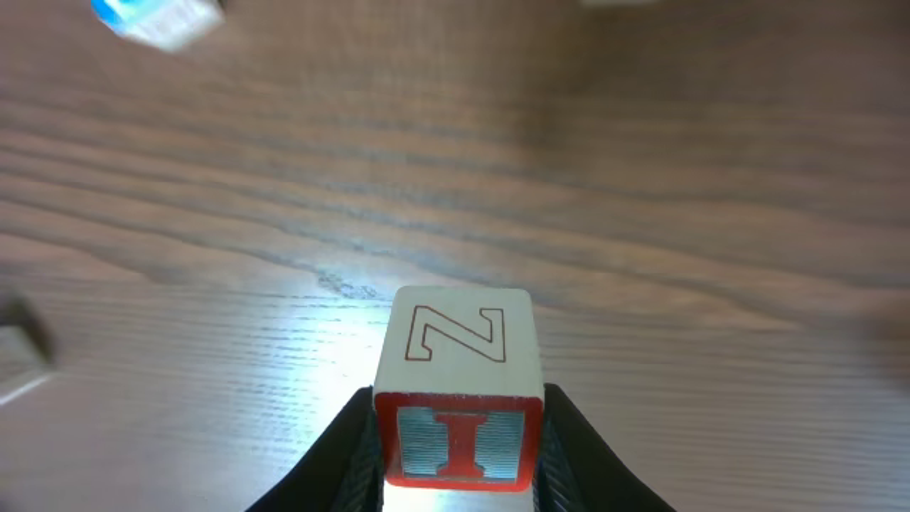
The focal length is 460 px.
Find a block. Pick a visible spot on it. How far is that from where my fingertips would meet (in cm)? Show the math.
Where the fingertips would meet: pixel (449, 423), depth ~ 9.5 cm
Block: pixel (459, 383), depth ~ 7.9 cm
Ahead = object depth - fingertip depth = 7.9 - 9.5 = -1.6 cm
Right of the fingertips ~ 0.2 cm
Down from the fingertips ~ -1.3 cm
Straight-line distance = sqrt(ahead**2 + right**2 + down**2) = sqrt((-1.6)**2 + 0.2**2 + (-1.3)**2) = 2.1 cm
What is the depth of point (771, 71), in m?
0.17
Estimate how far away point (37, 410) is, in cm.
22.9
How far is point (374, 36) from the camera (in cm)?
18.1
